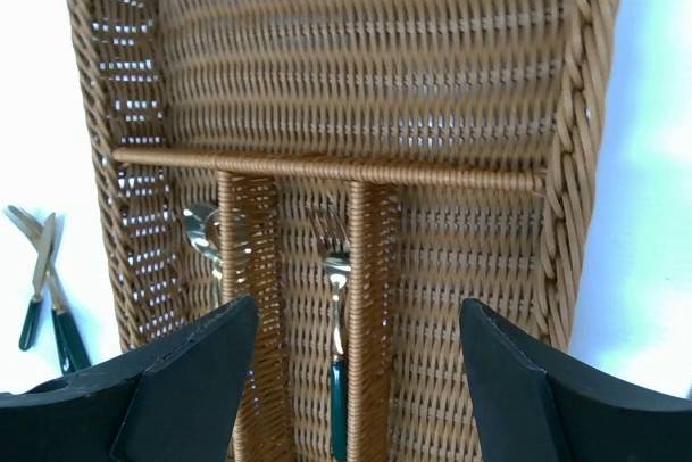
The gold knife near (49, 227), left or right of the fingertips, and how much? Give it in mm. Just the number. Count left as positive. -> 299
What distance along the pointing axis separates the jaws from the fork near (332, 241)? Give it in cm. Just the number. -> 10.6
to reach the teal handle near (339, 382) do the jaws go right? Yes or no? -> No.
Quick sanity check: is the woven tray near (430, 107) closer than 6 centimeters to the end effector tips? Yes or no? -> No.
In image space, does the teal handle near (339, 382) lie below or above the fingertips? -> Below.
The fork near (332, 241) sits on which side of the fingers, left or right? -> left
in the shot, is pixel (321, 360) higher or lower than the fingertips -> Lower.
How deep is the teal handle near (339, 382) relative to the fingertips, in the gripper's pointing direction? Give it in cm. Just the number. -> 4.3
